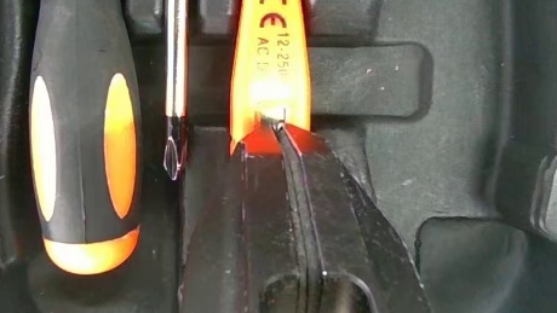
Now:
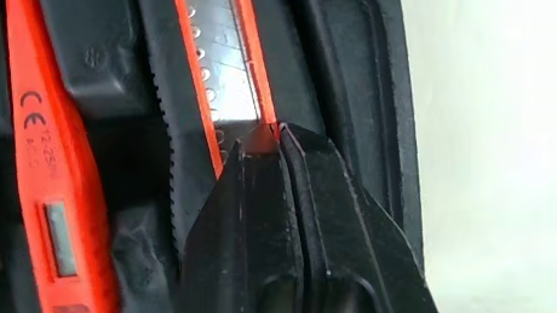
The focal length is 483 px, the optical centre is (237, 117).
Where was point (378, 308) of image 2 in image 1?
on the gripper
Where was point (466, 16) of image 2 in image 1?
out of view
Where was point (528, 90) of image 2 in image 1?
out of view
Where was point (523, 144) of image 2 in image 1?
out of view
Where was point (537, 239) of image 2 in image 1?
out of view
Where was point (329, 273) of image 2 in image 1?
on the gripper
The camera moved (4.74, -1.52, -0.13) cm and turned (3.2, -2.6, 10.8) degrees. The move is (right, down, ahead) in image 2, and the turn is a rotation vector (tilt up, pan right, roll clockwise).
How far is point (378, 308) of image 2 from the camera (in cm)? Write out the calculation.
Same point in image 1: it moves with the camera, so can't triangulate
Depth by eye ≈ 5.6 cm
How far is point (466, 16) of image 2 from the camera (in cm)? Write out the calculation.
Same point in image 1: out of view, so can't triangulate
Depth by eye ≈ 11.0 cm
